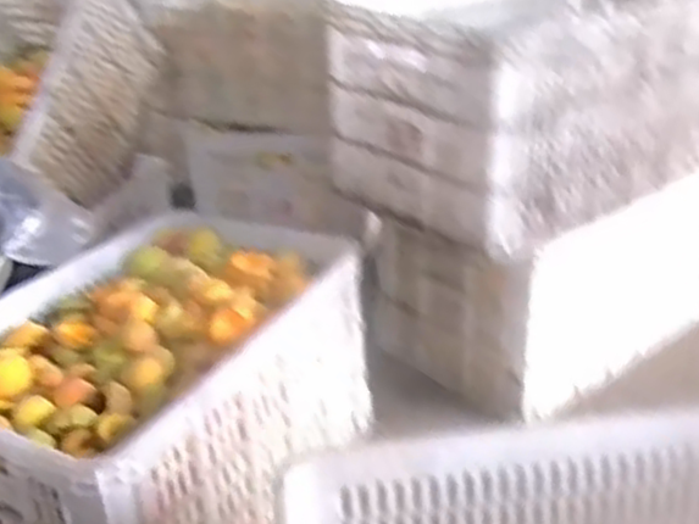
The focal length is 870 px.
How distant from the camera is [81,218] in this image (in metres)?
1.240

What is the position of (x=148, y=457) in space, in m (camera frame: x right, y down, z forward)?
(-0.187, 0.182, 0.818)

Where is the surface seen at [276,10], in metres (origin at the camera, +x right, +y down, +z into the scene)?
(-0.130, -0.449, 1.556)

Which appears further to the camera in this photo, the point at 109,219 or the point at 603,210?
the point at 109,219

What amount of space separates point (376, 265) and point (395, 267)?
2.8 cm

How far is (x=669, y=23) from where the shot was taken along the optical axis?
111.6cm

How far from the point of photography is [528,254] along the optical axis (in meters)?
1.096

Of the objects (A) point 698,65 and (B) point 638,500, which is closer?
(B) point 638,500

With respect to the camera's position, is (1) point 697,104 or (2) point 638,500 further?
(1) point 697,104

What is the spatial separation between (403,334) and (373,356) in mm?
49

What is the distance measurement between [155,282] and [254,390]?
0.270m

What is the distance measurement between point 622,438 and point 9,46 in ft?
4.601

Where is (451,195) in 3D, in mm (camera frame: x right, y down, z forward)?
(126, -82, 1064)

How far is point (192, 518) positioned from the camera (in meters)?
0.873

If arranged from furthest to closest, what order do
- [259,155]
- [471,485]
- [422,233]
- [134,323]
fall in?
[259,155], [422,233], [134,323], [471,485]

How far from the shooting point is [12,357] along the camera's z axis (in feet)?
3.253

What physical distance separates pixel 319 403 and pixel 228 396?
0.178 m

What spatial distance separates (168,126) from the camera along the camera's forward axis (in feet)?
5.551

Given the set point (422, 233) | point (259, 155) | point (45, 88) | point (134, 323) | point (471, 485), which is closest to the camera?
point (471, 485)

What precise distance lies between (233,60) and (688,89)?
0.823 m

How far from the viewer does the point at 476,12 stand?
4.065ft

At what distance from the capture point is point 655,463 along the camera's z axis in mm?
801

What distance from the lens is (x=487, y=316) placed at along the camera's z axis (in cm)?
110.9
